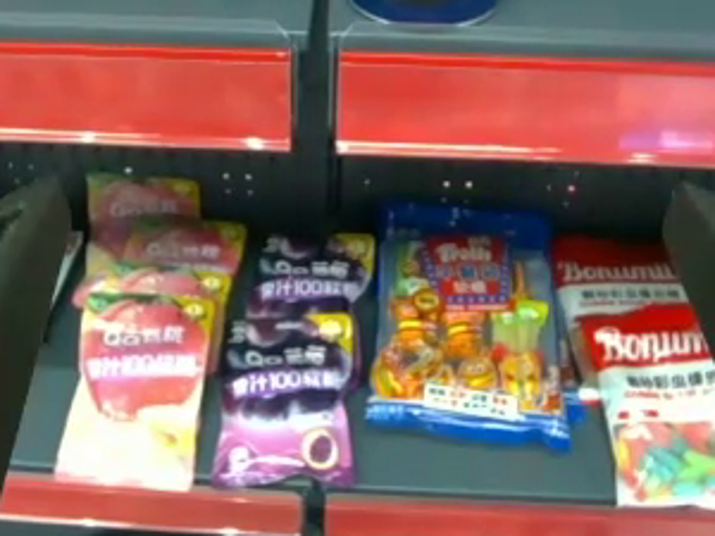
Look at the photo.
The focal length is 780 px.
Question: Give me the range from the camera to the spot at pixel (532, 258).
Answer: 735 mm

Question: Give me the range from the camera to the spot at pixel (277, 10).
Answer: 319 mm

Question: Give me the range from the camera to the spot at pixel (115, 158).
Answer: 756 mm

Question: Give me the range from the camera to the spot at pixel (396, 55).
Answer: 303 mm

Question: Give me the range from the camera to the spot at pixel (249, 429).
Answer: 627 mm

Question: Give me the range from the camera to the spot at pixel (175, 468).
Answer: 613 mm

